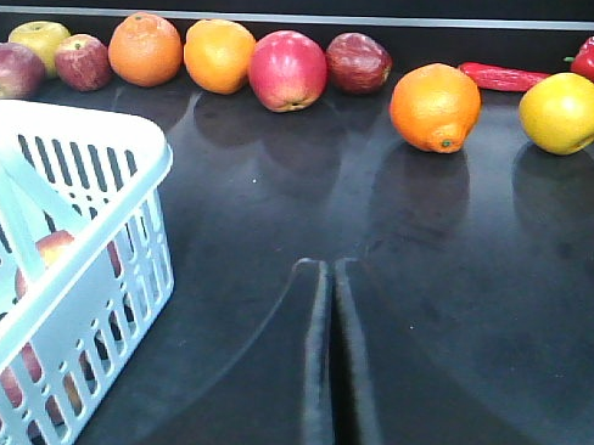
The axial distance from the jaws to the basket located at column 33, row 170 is 0.36 meters.
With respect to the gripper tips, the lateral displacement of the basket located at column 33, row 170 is 0.24 meters left.
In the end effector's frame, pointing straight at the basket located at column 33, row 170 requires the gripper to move down.
